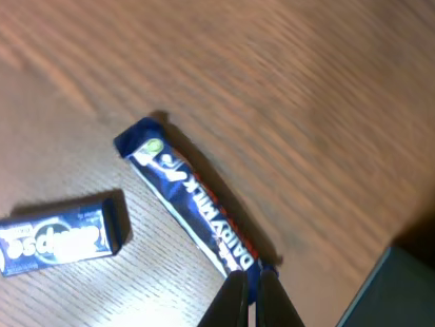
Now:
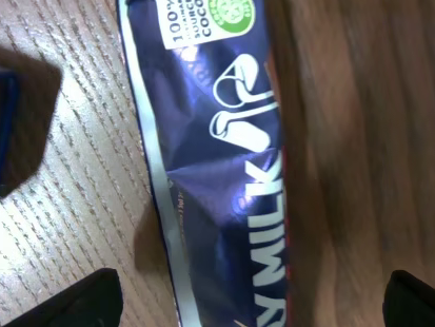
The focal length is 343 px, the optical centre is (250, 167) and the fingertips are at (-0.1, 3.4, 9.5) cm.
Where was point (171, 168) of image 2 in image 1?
[168, 200]
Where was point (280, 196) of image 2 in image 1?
[200, 187]
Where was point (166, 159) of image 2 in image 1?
[165, 198]
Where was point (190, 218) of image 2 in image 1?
[182, 212]
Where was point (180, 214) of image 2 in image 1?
[180, 213]
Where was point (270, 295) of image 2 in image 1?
[216, 220]
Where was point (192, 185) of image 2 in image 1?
[176, 200]
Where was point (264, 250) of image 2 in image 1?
[204, 206]
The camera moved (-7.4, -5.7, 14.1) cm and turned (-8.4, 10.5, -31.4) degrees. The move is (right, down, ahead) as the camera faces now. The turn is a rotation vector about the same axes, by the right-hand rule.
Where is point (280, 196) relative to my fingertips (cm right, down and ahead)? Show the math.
In image 1: (200, 187)
Lens distortion: small
Corrected for the turn = (200, 187) rotated by (8.4, -10.5, 31.4) degrees = (146, 91)
Shift in x = 146 - 280 = -134 px
Pixels from centre = 146 - 250 = -104 px
Depth = (focal length · move right - pixels from centre · move ahead) / shift = (343 · (-7.4) - (-104) · 14.1) / (-134) = (-2538.2 - (-1466.4)) / (-134) = -1071.8 / (-134) = 8.0 cm
Right of the camera = (x - centre x) · depth / focal length = (280 - 250) · 8.0 / 343 = 0.7 cm
Down from the camera = (y - centre y) · depth / focal length = (196 - 167) · 8.0 / 343 = 0.7 cm
From the fingertips = (right, down, depth) - fingertips = (0.7, 0.7, 8.0) - (-0.1, 3.4, 9.5) = (0.8, -2.7, -1.5) cm
If I closed now, would that point be between the fingertips? no
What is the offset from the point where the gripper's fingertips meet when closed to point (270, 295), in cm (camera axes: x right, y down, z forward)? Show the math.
In image 1: (216, 220)
Lens distortion: small
Corrected for the turn = (216, 220) rotated by (8.4, -10.5, 31.4) degrees = (144, 129)
Shift in y = 129 - 295 = -166 px
Pixels from centre = 129 - 167 = -38 px
Depth = (focal length · move down - pixels from centre · move ahead) / shift = (343 · (-5.7) - (-38) · 14.1) / (-166) = (-1955.1 - (-535.8)) / (-166) = -1419.3 / (-166) = 8.5 cm
Right of the camera = (x - centre x) · depth / focal length = (270 - 250) · 8.5 / 343 = 0.5 cm
Down from the camera = (y - centre y) · depth / focal length = (295 - 167) · 8.5 / 343 = 3.2 cm
From the fingertips = (right, down, depth) - fingertips = (0.5, 3.2, 8.5) - (-0.1, 3.4, 9.5) = (0.6, -0.2, -1.0) cm
If I closed now, would that point be between the fingertips? yes
